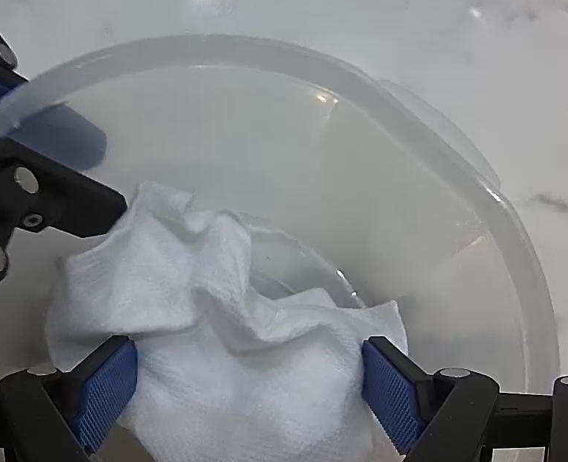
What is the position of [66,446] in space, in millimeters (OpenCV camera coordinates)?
(-30, 30, 68)

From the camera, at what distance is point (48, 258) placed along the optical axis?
19.1cm

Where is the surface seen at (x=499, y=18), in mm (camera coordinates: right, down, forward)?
(133, -128, 300)

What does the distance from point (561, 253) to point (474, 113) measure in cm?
8.2

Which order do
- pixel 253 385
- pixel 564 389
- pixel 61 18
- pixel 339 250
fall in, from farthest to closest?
pixel 61 18 → pixel 339 250 → pixel 253 385 → pixel 564 389

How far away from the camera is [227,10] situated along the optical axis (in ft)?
0.876

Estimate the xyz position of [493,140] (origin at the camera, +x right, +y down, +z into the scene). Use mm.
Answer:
(105, -45, 261)

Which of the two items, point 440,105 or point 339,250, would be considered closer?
point 339,250

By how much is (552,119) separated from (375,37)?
107mm

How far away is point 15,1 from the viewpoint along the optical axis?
25.0cm

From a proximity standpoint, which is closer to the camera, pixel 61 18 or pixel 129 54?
pixel 129 54

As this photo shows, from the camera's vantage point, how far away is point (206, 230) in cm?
13.1

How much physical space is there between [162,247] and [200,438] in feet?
0.152

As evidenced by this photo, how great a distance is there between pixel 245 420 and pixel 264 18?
0.213m

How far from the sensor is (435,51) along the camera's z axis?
0.911 ft

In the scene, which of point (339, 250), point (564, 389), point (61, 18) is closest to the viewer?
point (564, 389)

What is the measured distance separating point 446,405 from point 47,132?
0.438ft

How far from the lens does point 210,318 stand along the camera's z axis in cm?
12.5

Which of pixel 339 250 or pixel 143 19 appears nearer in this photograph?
pixel 339 250

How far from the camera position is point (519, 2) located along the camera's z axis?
0.310 m

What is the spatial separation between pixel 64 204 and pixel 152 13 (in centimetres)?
16.2

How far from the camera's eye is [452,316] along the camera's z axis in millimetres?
173

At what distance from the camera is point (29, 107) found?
0.149 m
